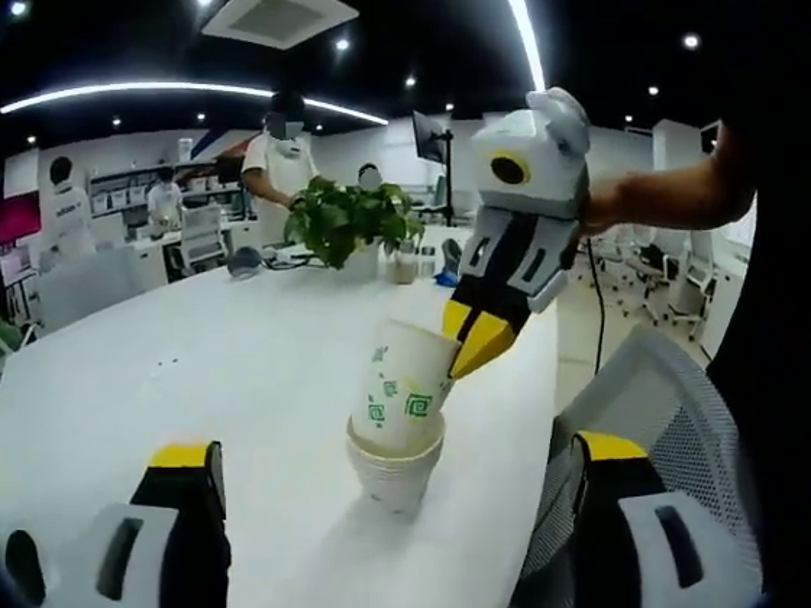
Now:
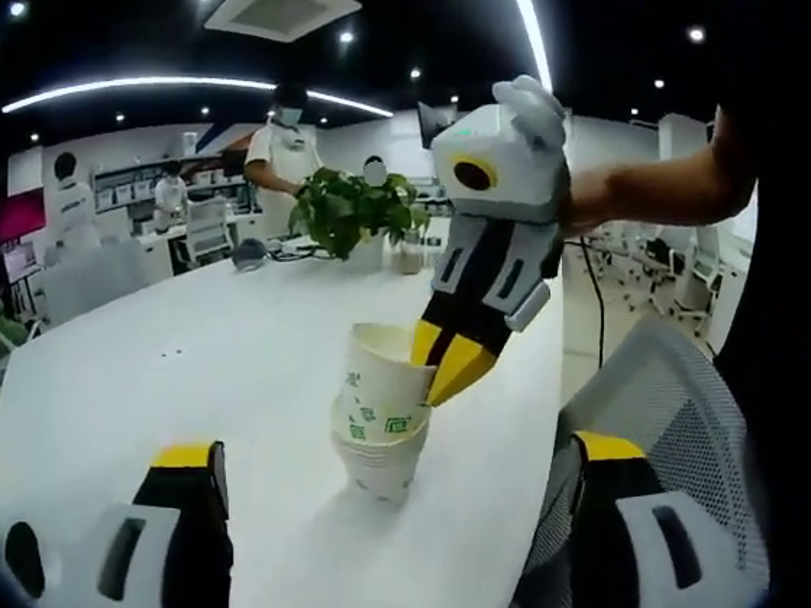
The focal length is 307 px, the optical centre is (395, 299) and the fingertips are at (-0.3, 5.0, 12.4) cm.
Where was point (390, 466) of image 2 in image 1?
[405, 479]
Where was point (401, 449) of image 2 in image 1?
[417, 464]
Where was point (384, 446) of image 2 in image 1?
[401, 460]
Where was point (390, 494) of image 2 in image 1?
[404, 506]
